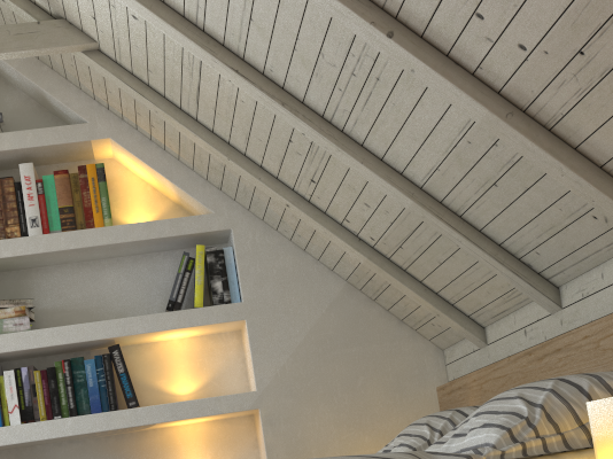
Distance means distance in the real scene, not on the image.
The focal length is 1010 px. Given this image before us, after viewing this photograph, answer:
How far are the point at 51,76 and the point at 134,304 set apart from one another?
2.82 feet

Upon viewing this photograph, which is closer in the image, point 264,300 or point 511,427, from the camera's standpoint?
point 511,427

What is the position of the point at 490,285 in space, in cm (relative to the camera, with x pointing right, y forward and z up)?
(51, 287, -16)

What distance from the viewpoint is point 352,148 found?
2.64m

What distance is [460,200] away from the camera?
255 centimetres

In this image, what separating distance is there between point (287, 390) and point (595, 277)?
1.42 meters

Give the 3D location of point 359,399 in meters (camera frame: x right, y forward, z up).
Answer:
(0.19, 3.56, -0.60)

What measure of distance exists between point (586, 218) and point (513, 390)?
16.8 inches

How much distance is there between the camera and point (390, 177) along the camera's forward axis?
2.63 m

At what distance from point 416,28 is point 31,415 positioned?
2.07 metres

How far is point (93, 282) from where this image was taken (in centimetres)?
375

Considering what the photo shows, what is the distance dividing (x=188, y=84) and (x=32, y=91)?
1024 mm

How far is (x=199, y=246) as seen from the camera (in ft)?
12.0

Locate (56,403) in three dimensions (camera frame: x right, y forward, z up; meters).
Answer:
(-0.87, 3.46, -0.60)

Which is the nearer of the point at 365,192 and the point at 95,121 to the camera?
the point at 365,192

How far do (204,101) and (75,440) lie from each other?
1.36 m

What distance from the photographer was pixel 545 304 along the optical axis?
8.66 feet

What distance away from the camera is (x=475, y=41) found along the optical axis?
1.97 meters

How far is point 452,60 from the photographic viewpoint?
6.78ft

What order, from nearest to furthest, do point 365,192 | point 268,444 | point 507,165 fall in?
1. point 507,165
2. point 365,192
3. point 268,444

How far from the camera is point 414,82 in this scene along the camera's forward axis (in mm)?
2223

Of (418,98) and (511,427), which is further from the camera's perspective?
(418,98)

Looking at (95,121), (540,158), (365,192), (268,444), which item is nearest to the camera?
(540,158)
